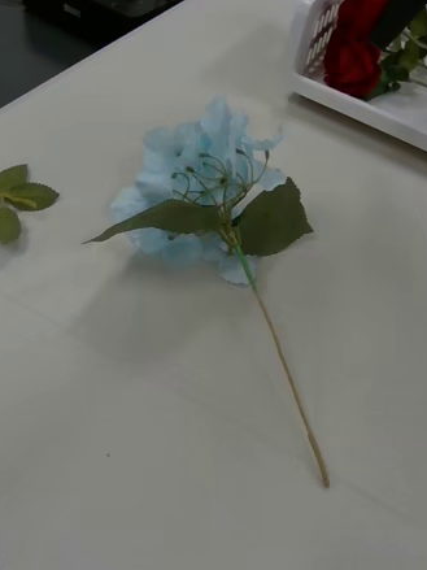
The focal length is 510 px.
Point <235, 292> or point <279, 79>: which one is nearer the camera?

point <235, 292>

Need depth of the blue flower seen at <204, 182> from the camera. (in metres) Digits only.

0.426

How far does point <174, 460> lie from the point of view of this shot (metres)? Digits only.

0.358

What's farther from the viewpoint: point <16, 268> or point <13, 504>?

point <16, 268>

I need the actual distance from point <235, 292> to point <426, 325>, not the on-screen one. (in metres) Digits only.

0.188

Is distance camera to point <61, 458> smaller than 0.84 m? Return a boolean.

true

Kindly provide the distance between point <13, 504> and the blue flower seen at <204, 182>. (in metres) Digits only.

0.274

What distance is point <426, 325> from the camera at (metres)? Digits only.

0.484

